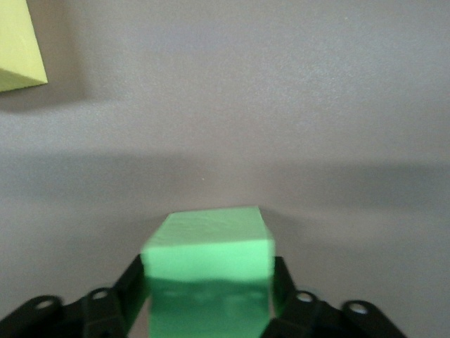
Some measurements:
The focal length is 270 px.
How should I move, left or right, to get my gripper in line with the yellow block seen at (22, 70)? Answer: It's left for the yellow block seen at (22, 70).
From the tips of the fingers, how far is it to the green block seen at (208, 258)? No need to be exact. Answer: Looks like 4 centimeters.
